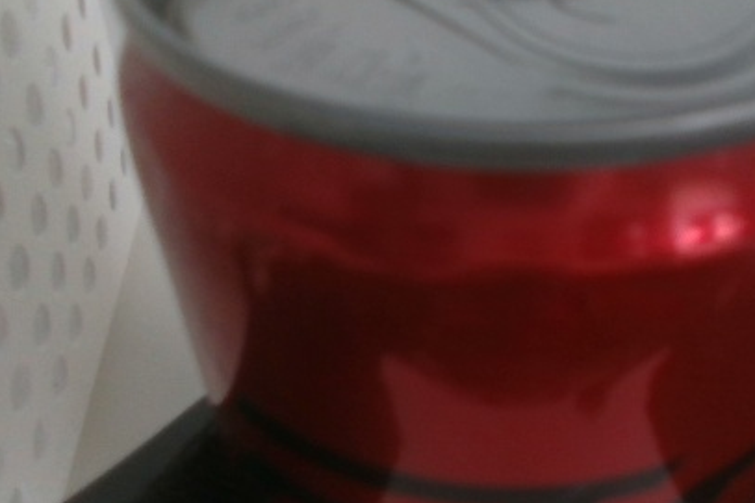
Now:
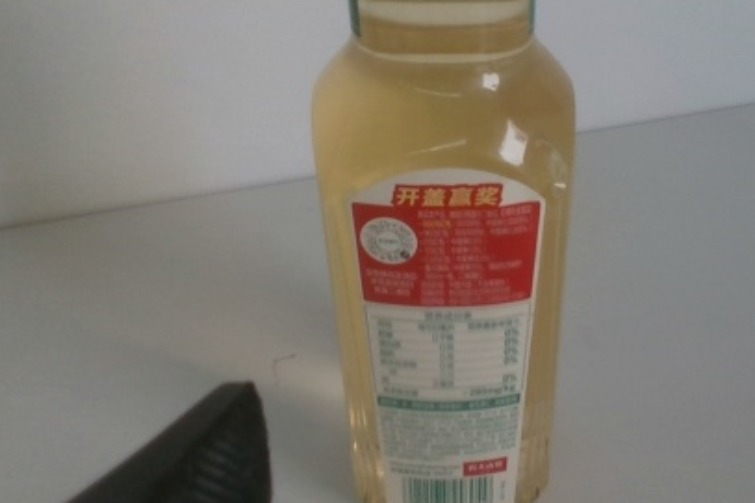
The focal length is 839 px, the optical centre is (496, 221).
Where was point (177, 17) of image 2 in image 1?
out of view
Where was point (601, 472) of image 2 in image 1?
out of view
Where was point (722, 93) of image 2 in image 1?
out of view
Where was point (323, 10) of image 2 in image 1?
out of view
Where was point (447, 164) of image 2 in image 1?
out of view
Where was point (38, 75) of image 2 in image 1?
out of view
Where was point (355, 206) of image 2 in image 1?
out of view
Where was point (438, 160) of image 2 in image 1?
out of view
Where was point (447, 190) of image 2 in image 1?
out of view
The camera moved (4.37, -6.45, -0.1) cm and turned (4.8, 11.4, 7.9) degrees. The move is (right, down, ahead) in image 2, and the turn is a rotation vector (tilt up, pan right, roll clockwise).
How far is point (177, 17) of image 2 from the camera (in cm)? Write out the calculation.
Same point in image 1: out of view, so can't triangulate
Estimated depth ≈ 36.4 cm
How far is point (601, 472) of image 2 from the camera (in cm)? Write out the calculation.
Same point in image 1: out of view, so can't triangulate
Estimated depth ≈ 28.1 cm
